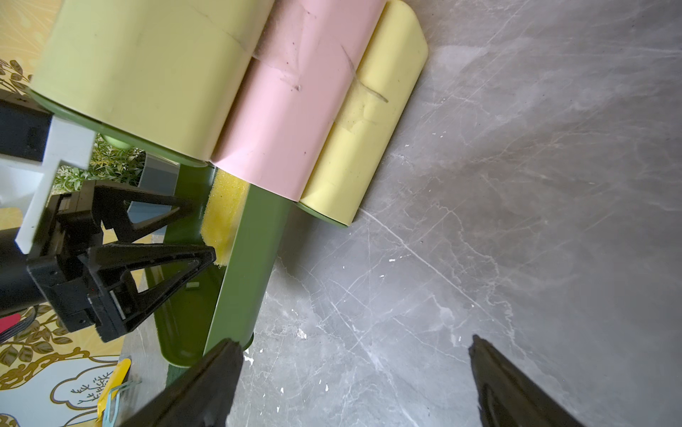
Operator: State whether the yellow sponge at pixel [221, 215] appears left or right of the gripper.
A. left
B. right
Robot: A. left
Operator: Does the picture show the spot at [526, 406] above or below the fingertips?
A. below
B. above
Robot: A. below
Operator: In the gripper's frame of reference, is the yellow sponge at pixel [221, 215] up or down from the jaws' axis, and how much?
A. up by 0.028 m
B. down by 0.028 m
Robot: B. down by 0.028 m
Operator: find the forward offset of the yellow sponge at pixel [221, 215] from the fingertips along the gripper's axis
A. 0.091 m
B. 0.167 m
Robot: B. 0.167 m
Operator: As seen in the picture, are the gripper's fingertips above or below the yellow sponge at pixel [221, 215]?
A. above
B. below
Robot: B. below
